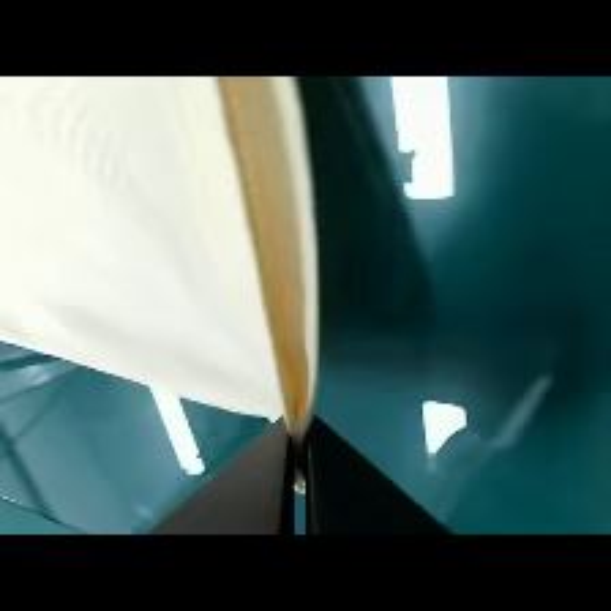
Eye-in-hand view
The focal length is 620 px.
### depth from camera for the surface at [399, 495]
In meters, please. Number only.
0.119

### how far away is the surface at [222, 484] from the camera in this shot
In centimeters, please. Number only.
12.2

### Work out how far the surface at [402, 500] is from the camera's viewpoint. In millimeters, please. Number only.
117

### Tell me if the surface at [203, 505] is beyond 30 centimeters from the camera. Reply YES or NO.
NO

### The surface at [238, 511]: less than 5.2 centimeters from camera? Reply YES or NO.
NO

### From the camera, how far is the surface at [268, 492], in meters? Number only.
0.119

